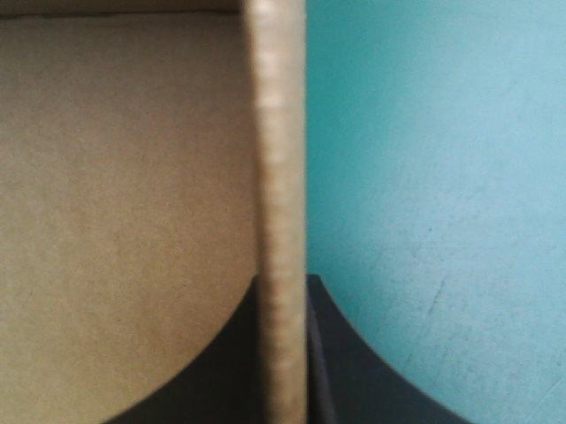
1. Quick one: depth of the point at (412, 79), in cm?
37.9 centimetres
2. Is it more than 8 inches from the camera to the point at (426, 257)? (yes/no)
Yes
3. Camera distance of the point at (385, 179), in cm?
35.2 centimetres
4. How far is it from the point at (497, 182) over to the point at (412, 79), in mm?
113 millimetres
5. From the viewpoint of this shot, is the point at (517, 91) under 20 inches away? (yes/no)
Yes
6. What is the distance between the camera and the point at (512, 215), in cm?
31.7 centimetres
